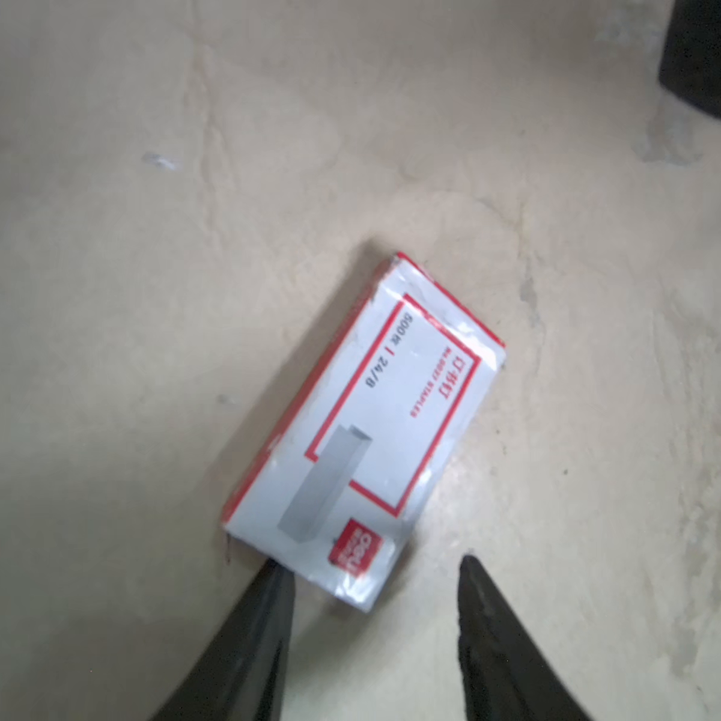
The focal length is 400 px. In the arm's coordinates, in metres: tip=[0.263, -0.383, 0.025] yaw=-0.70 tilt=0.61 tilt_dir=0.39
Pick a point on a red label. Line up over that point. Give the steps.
Red label: pixel (357, 547)
Where the gripper would land: (368, 581)
Gap right in the picture ≈ -0.004 m
Gap up in the picture ≈ 0.009 m
Picture right, in the arm's axes = (cos(yaw), sin(yaw)) = (cos(-0.70), sin(-0.70)) = (0.765, -0.644)
Picture up, in the arm's axes = (-sin(yaw), cos(yaw)) = (0.644, 0.765)
Move = gap right · picture right + gap up · picture up = -0.004 · (0.765, -0.644) + 0.009 · (0.644, 0.765) = (0.003, 0.009) m
Target = tip + move = (0.263, -0.383) + (0.003, 0.009) = (0.266, -0.374) m
Length of the move = √(0.003² + 0.009²) = 0.009 m
Already lined up (within 0.02 m)? 0.009 < 0.02, so yes
